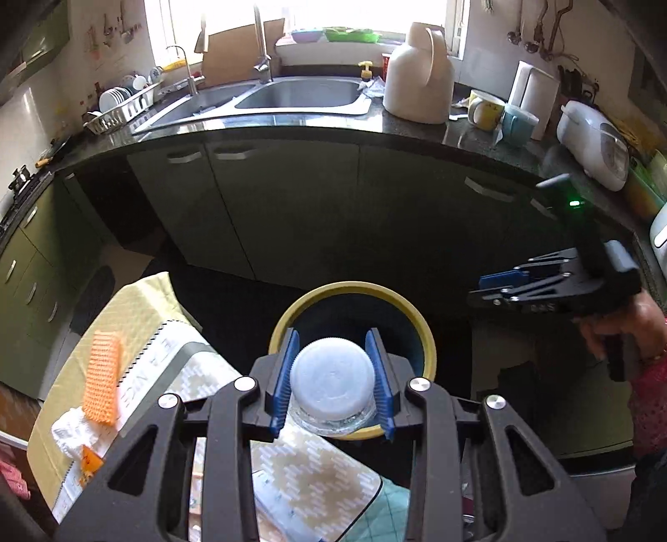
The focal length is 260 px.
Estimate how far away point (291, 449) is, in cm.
22.6
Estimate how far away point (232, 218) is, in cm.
78.2
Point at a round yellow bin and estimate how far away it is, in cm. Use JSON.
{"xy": [346, 309], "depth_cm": 42.3}
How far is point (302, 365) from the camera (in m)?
0.094
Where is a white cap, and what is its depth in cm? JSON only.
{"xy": [332, 377], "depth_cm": 9.1}
